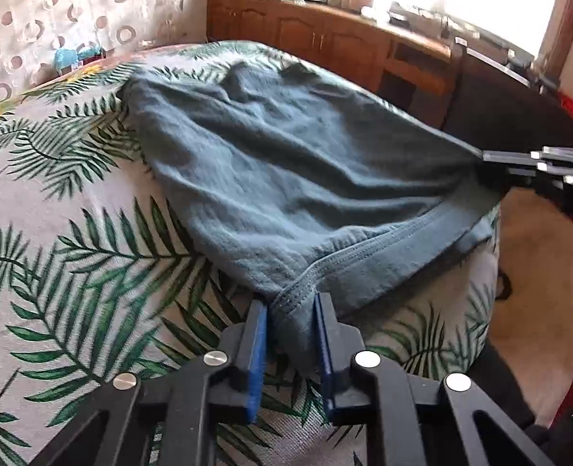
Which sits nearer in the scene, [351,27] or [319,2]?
[351,27]

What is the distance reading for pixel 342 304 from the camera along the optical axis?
137 mm

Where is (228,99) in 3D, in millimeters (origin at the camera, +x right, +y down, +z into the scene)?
(-54, -122, 253)

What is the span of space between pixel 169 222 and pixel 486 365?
27.9 cm

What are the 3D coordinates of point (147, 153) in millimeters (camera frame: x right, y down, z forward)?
(-106, -60, 206)

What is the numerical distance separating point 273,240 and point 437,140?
0.551ft

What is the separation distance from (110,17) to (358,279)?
223.4 cm

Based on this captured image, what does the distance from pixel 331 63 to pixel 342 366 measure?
1623mm

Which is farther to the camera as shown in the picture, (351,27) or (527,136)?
(351,27)

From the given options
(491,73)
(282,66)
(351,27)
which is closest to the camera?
(282,66)

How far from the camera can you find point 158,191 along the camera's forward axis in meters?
0.195

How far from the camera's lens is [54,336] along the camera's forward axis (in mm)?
117

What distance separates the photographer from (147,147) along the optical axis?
20.9 centimetres

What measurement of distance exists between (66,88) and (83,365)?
385mm

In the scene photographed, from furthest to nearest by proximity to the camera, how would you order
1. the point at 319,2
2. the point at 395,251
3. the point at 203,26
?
1. the point at 203,26
2. the point at 319,2
3. the point at 395,251

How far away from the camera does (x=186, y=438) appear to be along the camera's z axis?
49mm

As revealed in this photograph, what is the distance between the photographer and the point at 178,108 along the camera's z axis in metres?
0.231

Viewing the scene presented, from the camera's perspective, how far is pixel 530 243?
19.31 inches

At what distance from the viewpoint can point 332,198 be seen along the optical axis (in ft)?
0.632

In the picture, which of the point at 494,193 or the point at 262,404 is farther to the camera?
the point at 494,193

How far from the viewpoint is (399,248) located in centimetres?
16.0

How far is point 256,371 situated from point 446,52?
138.1 centimetres

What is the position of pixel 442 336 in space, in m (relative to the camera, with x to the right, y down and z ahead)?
(0.103, 0.069, 0.171)
